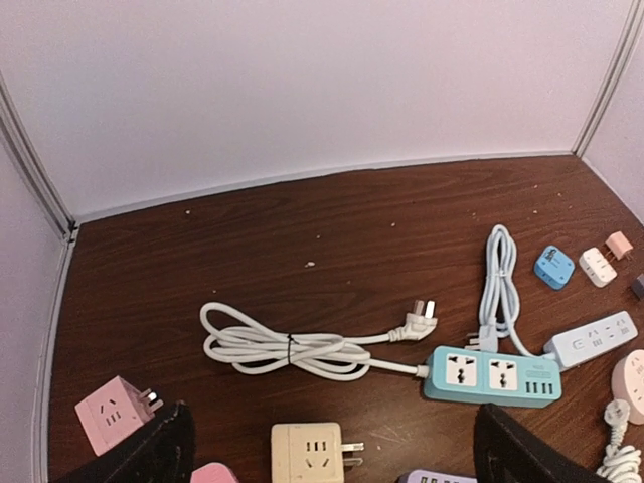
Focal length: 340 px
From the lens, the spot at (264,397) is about 0.321 metres away.
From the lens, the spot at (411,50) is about 0.453 metres away.
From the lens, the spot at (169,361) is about 0.337 metres away.
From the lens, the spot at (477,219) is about 0.505 metres away.
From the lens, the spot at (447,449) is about 0.289 metres away.
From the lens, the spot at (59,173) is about 0.419 metres away.
